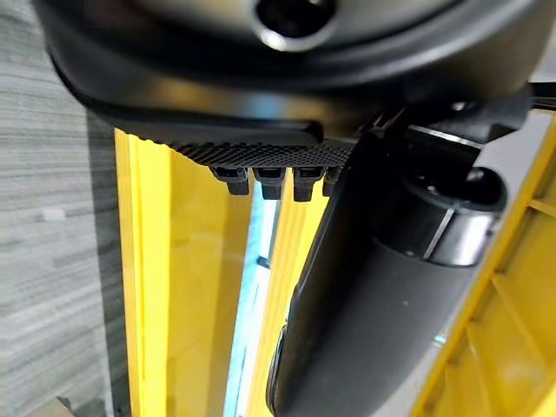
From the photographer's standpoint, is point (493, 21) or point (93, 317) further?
point (93, 317)

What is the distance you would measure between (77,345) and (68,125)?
0.559 metres

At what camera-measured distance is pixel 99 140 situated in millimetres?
601

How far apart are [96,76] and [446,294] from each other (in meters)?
0.085

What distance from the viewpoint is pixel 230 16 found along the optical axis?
0.039 metres

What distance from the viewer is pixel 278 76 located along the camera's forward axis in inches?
1.82

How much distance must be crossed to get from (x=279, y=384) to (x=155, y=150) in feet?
1.777

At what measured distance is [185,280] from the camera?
72.2cm

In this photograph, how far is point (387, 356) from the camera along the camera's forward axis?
0.072 m

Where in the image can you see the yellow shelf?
(174,287)

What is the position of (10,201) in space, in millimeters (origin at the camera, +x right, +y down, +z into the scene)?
(-536, -32, 495)

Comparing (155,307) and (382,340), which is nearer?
(382,340)

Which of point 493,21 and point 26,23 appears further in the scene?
point 26,23

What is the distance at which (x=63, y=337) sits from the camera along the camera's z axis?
0.656 metres

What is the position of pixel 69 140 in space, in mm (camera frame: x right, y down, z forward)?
(-467, -163, 551)

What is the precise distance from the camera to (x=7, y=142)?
46.6 centimetres

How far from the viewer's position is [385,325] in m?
0.067

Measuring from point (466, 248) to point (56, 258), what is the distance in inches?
31.04
